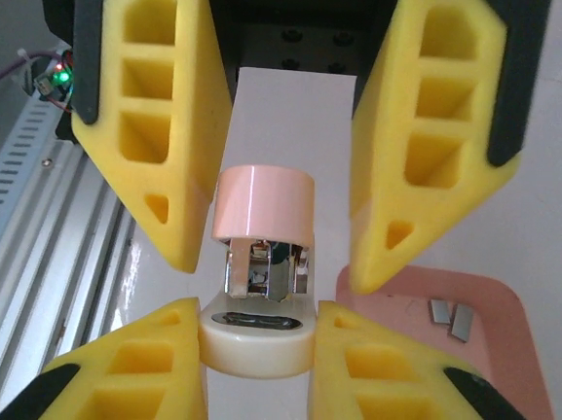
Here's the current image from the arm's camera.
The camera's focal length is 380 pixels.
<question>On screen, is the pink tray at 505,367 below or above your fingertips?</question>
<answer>Below</answer>
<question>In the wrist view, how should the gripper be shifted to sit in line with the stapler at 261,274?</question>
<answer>Right: 0.0 cm, up: 1.9 cm</answer>
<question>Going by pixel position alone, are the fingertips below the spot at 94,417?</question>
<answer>No</answer>
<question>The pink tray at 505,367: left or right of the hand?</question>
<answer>Right</answer>
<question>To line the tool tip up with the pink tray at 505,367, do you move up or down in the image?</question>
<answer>Down</answer>
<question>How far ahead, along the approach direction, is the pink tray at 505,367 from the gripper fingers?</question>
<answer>11.1 cm</answer>
